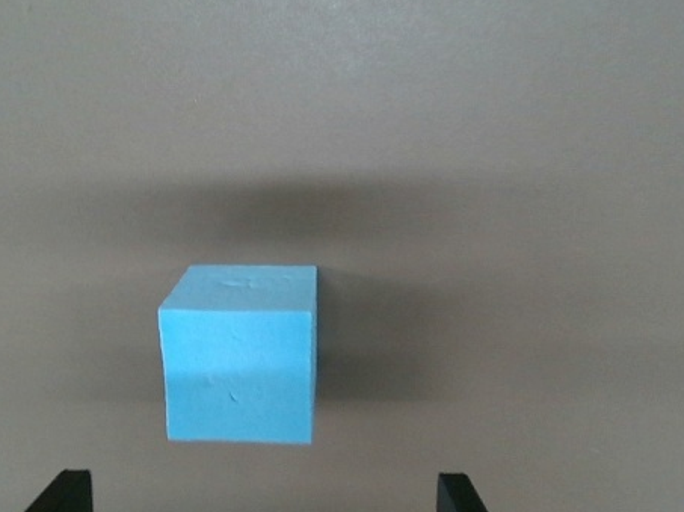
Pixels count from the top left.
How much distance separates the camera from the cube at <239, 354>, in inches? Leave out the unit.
8.6
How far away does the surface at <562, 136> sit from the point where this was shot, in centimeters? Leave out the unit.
26.2
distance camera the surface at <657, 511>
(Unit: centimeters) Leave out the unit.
32.5
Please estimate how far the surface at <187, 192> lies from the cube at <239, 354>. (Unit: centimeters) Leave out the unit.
8.6
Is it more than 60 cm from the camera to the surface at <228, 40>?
no
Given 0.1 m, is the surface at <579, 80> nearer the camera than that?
no
